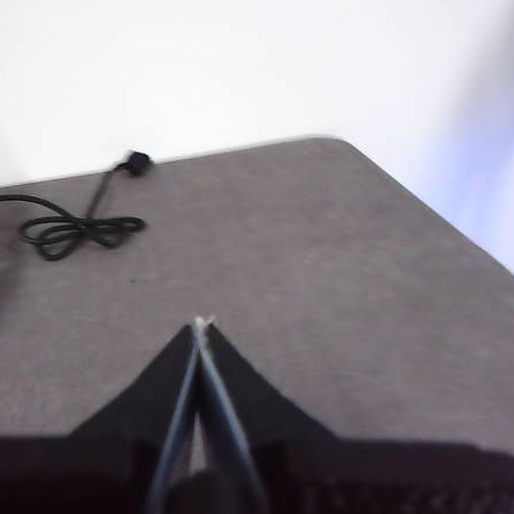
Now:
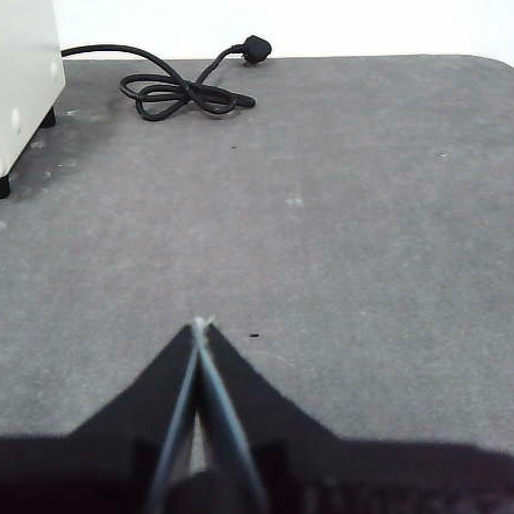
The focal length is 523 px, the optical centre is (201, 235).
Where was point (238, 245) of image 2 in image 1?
hidden
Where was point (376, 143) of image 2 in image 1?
[251, 256]
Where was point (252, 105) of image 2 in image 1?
[142, 226]
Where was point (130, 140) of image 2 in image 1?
[37, 288]
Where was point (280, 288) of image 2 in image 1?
hidden
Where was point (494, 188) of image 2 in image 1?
[346, 291]
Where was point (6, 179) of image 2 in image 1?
out of view
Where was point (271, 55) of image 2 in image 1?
[152, 162]
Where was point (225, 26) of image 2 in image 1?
[106, 144]
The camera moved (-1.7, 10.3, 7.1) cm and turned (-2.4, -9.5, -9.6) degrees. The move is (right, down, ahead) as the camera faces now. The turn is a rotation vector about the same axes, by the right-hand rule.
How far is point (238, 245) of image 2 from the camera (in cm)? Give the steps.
Same point in image 1: hidden, so can't triangulate
Depth by eye ≈ 36.2 cm
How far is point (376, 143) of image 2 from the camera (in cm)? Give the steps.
Same point in image 1: (251, 256)
Lens distortion: small
Corrected for the turn = (251, 256) rotated by (2.4, 9.5, 9.6) degrees = (338, 250)
Shift in y = 250 − 143 = 107 px
Pixels from centre = 250 − 235 = 15 px
Depth = (focal length × move down − pixels from centre × move ahead) / shift = (523 × 10.3 − 15 × 7.1) / 107 = (5386.9 − 106.5) / 107 = 5280.4 / 107 = 49.3 cm
